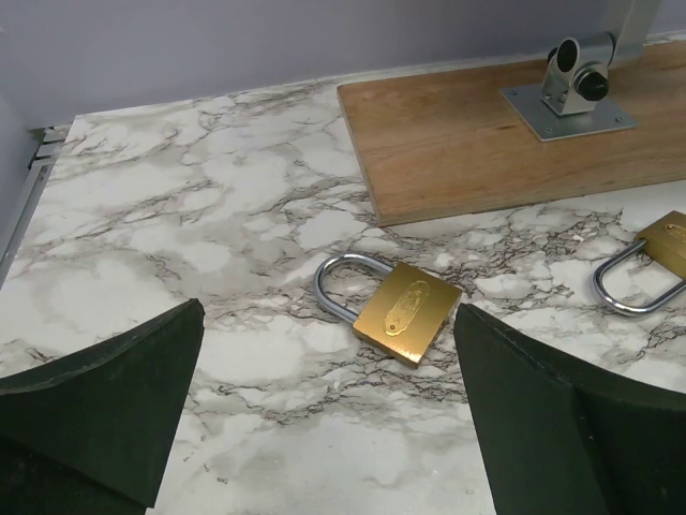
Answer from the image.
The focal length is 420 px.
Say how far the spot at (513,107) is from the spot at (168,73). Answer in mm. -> Roughly 391 millimeters.
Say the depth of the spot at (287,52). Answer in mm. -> Roughly 496 millimeters.
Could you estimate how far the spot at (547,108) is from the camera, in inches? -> Roughly 16.7 inches.
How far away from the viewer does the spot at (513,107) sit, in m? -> Roughly 0.431 meters.
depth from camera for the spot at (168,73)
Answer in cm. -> Roughly 48.8 centimeters.
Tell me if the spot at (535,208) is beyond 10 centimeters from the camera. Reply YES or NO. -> YES.
